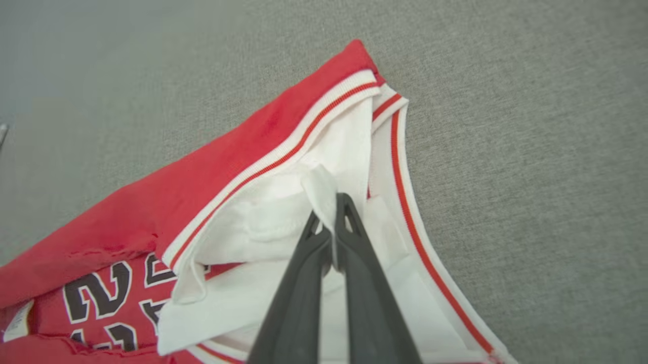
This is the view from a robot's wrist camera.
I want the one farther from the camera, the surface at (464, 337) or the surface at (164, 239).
The surface at (164, 239)
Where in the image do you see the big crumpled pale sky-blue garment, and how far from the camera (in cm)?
Big crumpled pale sky-blue garment not found
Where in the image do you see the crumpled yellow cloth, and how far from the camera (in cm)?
Crumpled yellow cloth not found
